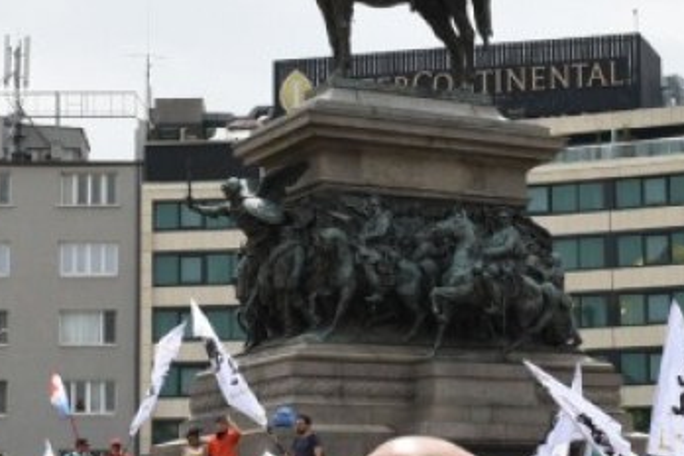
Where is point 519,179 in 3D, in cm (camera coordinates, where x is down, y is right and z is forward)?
(-73, 268, 2906)

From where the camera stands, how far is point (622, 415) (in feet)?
87.8

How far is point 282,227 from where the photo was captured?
28138 mm

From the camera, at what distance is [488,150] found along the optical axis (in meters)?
28.6

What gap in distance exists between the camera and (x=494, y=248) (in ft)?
90.8

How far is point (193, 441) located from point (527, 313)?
16.7 ft

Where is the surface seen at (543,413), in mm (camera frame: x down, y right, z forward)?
(2610, 2829, 26999)

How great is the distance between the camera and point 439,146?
92.9 feet

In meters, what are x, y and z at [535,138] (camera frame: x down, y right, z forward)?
(-1.34, 2.90, 28.91)

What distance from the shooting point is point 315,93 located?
28475 millimetres

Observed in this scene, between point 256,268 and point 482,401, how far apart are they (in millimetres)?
4155

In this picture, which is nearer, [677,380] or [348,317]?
[677,380]

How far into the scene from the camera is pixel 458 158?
28.6 meters

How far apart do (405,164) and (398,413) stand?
12.7ft

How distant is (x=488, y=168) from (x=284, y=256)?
3521 millimetres

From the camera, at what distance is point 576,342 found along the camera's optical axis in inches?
1138

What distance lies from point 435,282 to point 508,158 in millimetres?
2590

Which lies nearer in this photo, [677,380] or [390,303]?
[677,380]

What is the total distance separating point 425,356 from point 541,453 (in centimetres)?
541

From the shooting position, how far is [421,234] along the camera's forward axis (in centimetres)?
2782

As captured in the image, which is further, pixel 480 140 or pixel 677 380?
pixel 480 140
